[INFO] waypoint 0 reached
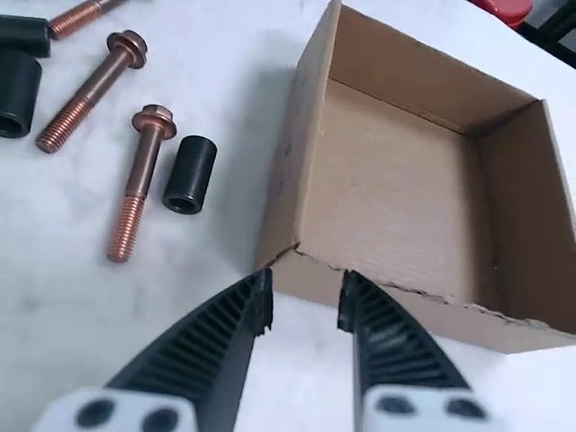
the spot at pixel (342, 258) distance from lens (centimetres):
19.8
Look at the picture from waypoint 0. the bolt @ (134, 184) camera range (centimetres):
16.9
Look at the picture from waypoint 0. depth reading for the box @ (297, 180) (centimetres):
16.1
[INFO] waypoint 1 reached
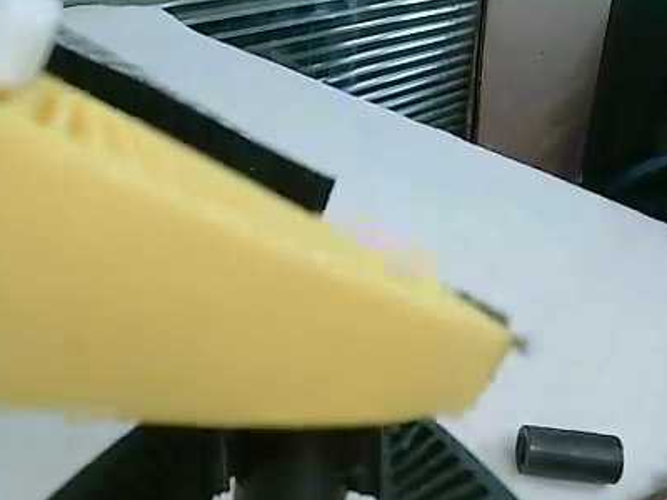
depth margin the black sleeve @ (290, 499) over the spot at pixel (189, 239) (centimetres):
4.9
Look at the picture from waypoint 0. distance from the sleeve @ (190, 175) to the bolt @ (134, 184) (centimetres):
2.3
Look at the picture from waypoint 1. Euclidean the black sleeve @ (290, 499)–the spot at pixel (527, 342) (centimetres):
24.5
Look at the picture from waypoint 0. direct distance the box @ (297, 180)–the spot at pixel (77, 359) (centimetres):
10.2
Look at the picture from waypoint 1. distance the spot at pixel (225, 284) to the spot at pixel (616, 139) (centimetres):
165.8
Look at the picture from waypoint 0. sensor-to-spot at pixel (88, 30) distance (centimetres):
19.9
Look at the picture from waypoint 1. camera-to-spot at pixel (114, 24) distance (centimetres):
74.0
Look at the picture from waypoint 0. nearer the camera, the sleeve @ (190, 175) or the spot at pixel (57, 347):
spot at pixel (57, 347)
